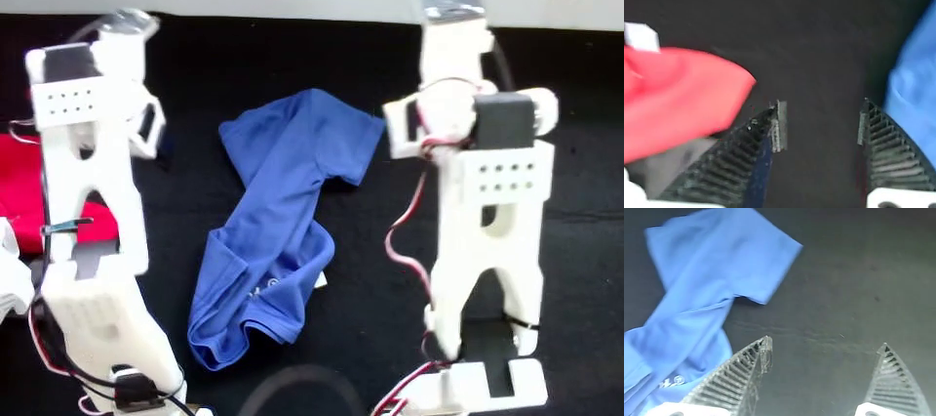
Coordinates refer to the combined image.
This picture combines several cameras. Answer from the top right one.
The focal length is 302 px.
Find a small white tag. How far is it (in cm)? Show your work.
Position in the image: (640, 35)
Edges: (639, 50), (642, 23)
Span in pixels = √((642 − 639)² + (50 − 23)²) = 27 px
Physical span ≈ 1.8 cm
Distance from the camera = focal length × physical span / span in pixels = 302 × 1.8 / 27 = 20.1 cm
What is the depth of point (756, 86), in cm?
22.1
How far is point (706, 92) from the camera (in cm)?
20.5
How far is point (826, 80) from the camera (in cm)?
22.2
